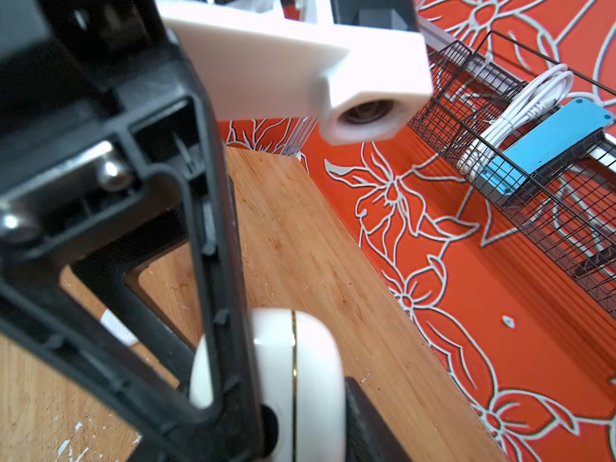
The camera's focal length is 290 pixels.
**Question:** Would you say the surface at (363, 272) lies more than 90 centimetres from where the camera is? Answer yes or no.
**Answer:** No.

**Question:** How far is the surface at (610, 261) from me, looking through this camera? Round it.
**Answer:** Looks like 46 centimetres.

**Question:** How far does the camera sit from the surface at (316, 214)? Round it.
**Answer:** Somewhere near 72 centimetres.

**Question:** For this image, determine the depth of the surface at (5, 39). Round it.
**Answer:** Approximately 4 centimetres.

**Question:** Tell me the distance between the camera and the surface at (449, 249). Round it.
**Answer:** Approximately 63 centimetres.

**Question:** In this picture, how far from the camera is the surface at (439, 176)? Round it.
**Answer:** That's 64 centimetres.

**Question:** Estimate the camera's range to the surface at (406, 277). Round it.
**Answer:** I'd estimate 69 centimetres.

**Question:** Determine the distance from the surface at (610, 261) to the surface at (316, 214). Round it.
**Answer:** 47 centimetres or so.

